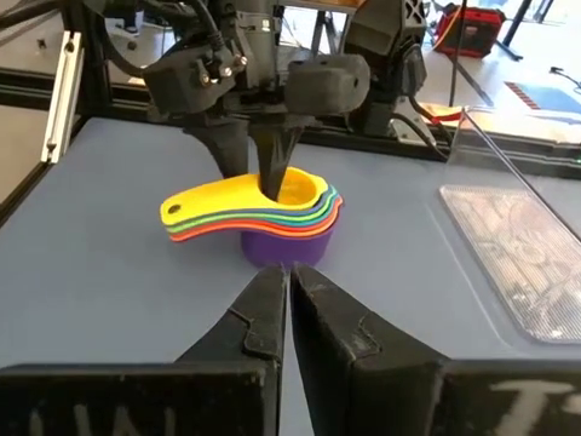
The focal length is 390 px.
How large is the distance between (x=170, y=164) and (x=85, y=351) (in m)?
0.232

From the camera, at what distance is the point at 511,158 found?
0.525 m

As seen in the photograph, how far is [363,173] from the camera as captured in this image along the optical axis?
47.9 cm

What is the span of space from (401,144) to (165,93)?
345 millimetres

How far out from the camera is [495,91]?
2.977 meters

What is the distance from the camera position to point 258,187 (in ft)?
1.063

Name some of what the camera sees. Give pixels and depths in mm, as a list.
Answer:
- nested plastic measuring cups (272, 218): 313 mm

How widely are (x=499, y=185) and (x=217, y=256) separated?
347 millimetres

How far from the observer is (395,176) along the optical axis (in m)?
0.483

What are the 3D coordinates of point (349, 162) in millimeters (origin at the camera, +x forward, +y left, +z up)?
(493, -71, 68)

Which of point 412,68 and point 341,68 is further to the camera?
point 412,68

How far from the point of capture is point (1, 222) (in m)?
0.335

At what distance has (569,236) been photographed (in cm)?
43.9

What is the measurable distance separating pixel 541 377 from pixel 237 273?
313 millimetres

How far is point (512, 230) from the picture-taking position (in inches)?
17.00

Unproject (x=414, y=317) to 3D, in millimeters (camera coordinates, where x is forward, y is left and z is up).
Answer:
(334, -102, -83)

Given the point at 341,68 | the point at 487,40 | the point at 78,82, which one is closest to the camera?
the point at 341,68

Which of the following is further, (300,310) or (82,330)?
(82,330)
